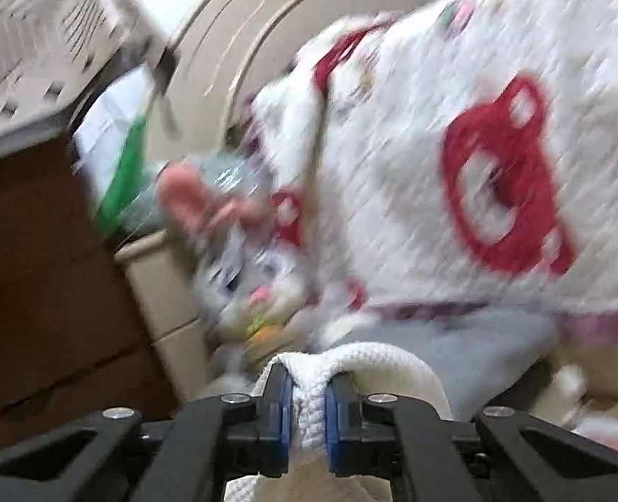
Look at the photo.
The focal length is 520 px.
Question: Which has more distance from the camera: the point at [22, 186] or the point at [245, 464]?
Answer: the point at [22, 186]

Question: Which has more distance from the camera: the point at [312, 332] or the point at [218, 117]?
Answer: the point at [218, 117]

Question: Which has more distance from the camera: the point at [55, 166] or the point at [324, 300]?
Answer: the point at [324, 300]

Question: How far is the point at [87, 401] from where the picture was taken?
Answer: around 23.6 in

